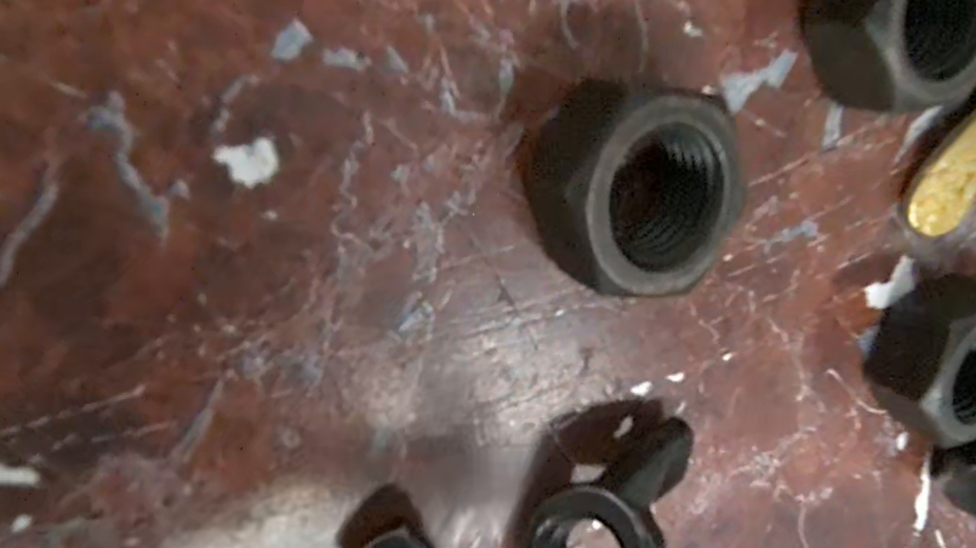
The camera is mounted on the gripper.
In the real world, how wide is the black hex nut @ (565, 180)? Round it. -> approx. 3 centimetres
